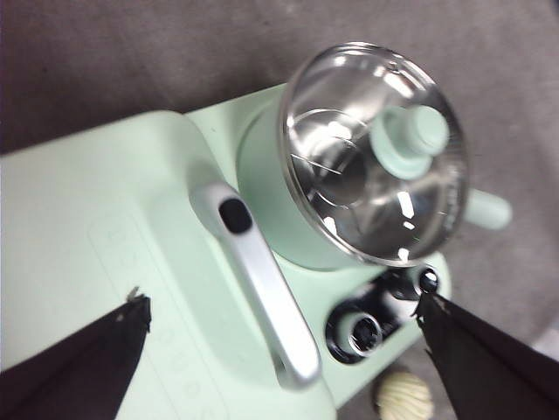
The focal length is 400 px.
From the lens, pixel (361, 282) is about 349 mm away.
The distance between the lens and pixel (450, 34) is 563 mm.
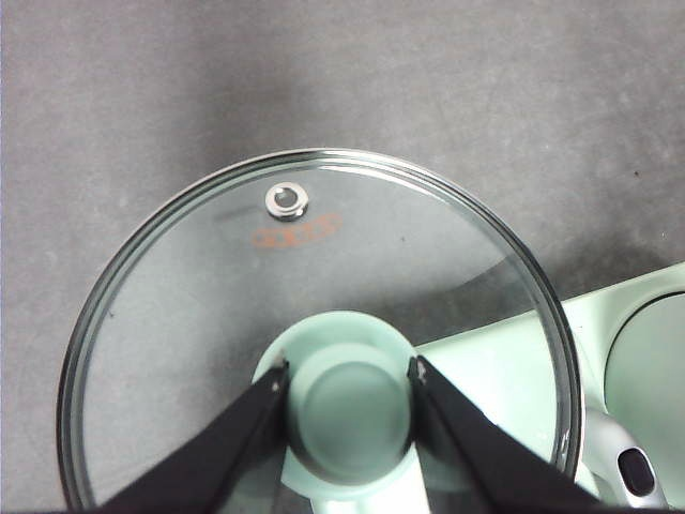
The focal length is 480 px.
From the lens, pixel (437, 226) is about 406 mm away.
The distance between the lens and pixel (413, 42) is 442 mm.
